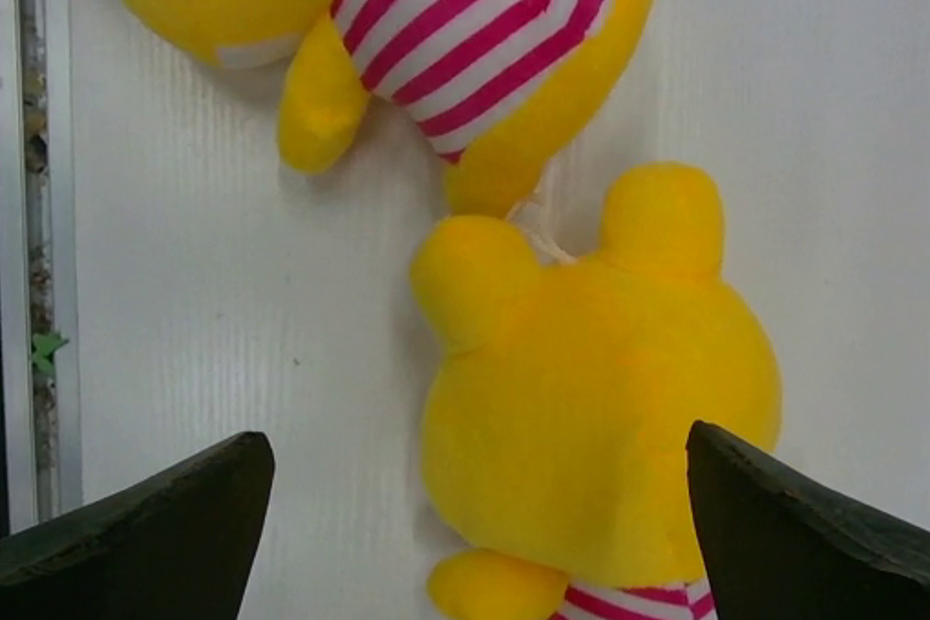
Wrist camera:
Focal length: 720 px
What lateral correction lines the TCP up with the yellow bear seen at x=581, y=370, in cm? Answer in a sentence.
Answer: It comes to 2.7 cm right.
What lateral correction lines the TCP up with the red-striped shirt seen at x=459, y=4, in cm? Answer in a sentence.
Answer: It comes to 0.5 cm left.
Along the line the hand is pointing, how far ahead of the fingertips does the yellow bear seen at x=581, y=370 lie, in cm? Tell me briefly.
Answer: 4.2 cm from the fingertips.
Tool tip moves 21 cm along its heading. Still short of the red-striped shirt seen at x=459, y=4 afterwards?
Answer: no
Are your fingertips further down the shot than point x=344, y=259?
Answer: Yes.
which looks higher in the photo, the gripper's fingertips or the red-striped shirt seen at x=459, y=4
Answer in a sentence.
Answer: In the photo, the red-striped shirt seen at x=459, y=4 appears higher than the gripper's fingertips.
